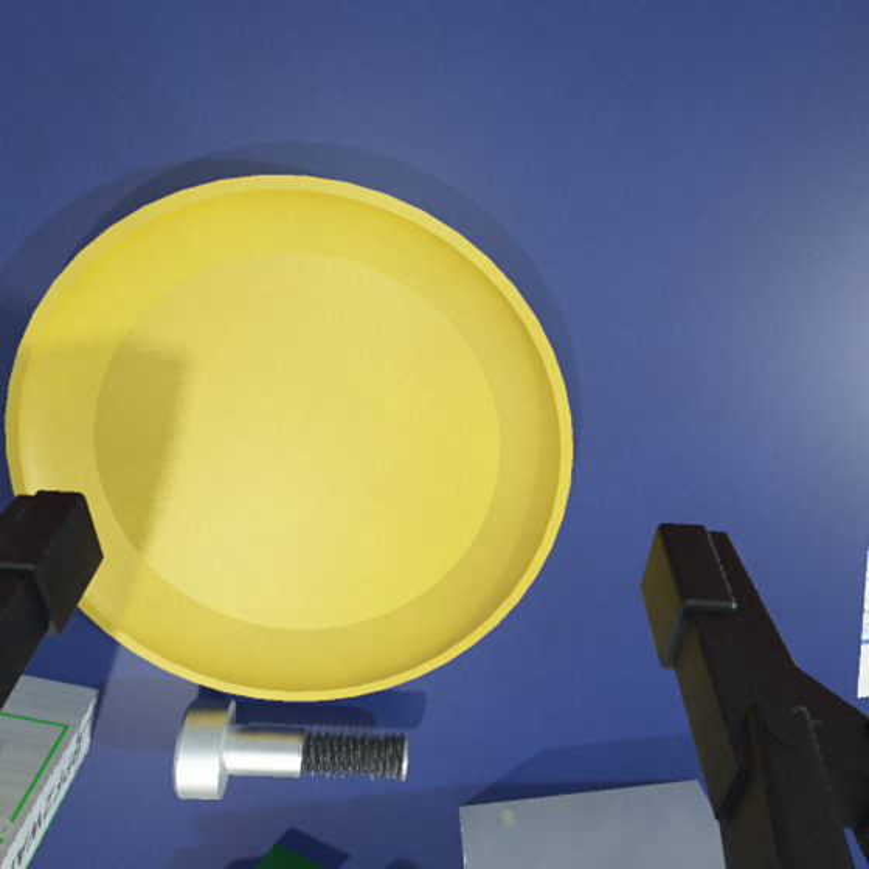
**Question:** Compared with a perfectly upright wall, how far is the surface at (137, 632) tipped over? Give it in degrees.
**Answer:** Approx. 50°.

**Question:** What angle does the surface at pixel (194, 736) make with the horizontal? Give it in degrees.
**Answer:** Approx. 55°.

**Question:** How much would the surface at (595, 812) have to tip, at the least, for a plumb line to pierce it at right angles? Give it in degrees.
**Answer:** Approx. 90°.

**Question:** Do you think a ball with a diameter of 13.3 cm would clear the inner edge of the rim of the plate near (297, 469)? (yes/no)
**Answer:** Yes.

